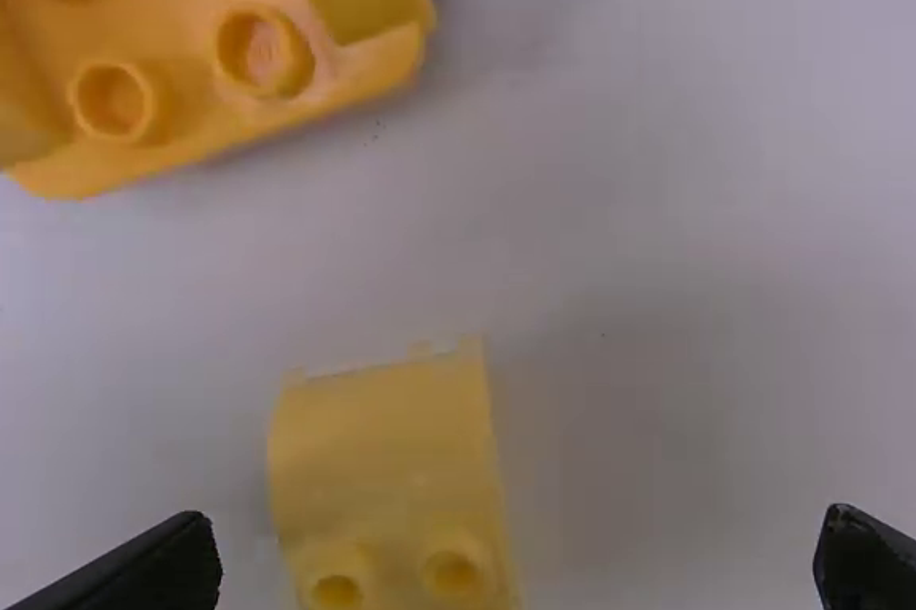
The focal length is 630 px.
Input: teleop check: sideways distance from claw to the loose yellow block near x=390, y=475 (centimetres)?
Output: left: 1.7 centimetres
